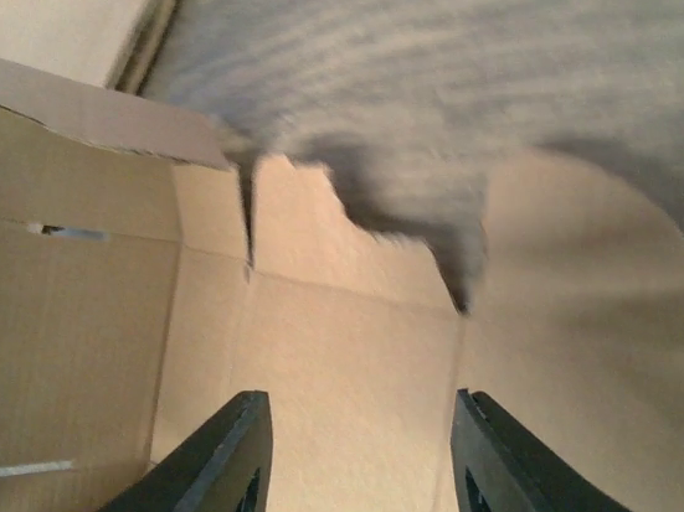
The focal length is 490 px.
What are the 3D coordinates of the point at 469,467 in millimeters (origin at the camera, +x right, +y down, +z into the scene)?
(23, 39, 88)

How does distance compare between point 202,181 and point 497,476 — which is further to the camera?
point 202,181

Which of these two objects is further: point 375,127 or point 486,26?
point 375,127

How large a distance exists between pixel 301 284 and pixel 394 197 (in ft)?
0.166

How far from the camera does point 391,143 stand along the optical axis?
159mm

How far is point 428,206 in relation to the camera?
14.7 centimetres

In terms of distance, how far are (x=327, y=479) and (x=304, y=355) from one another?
42 mm

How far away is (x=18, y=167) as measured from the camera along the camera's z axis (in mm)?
186

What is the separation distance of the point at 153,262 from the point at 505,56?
0.589 feet

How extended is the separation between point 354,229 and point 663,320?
0.303 feet

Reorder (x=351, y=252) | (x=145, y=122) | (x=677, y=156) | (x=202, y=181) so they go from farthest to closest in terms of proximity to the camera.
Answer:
(x=202, y=181)
(x=145, y=122)
(x=351, y=252)
(x=677, y=156)

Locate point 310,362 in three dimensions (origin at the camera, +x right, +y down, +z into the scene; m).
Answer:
(-0.011, 0.038, 0.174)

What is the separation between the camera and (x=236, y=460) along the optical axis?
78mm

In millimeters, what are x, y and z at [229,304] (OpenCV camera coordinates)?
(-49, 21, 212)

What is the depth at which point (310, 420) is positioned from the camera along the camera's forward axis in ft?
0.562

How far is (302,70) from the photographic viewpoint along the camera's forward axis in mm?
195

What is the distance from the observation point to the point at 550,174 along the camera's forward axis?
122 millimetres

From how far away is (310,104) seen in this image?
0.620 feet

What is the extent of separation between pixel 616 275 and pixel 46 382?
0.707ft

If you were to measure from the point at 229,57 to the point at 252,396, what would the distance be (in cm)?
19.2

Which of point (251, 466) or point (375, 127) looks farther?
point (375, 127)

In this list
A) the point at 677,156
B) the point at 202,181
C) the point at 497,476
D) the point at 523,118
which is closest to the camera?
the point at 497,476

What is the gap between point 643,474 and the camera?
4.03 inches
